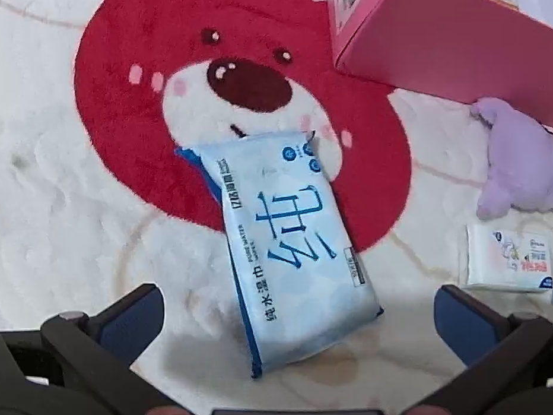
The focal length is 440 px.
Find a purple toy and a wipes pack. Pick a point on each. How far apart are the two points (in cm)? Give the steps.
Purple toy: pixel (521, 170), depth ≈ 29.5 cm
Wipes pack: pixel (291, 247), depth ≈ 22.3 cm
Offset in the image plane ≈ 17.3 cm
Depth offset = 29.5 - 22.3 = 7.2 cm
Straight-line distance = √(offset in the image plane² + depth offset²) = √(17.3² + 7.2²) = 18.7 cm
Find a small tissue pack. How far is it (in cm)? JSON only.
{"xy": [510, 258], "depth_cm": 27.2}
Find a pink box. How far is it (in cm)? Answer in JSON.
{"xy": [487, 44], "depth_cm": 26.3}
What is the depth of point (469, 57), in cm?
27.8
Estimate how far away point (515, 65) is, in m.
0.281
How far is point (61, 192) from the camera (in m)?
0.212
